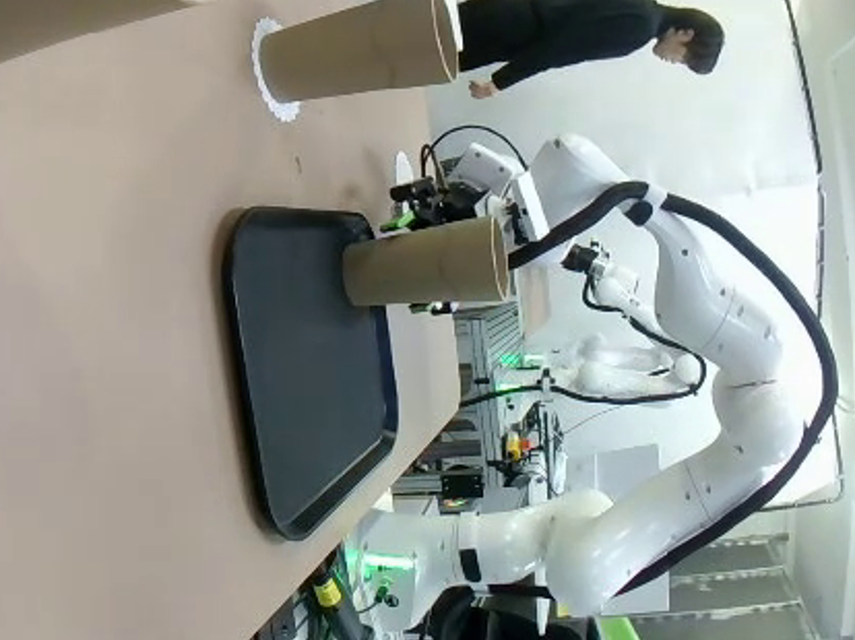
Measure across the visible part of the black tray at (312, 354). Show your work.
Real size ≈ 26.0 cm
Edge pixels: (291, 210), (335, 506)
Apparent size = √((335 - 291)² + (506 - 210)²) = 299 px
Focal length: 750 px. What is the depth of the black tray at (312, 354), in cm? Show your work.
Distance from the camera = focal length · real size / apparent size = 750 · 26.0 / 299 = 65.2 cm
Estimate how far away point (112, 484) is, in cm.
38.4
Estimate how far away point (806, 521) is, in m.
4.29
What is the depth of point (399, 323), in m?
0.93
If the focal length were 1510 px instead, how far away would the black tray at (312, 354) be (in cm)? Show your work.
Distance from the camera = focal length · real size / apparent size = 1510 · 26.0 / 299 = 131.3 cm
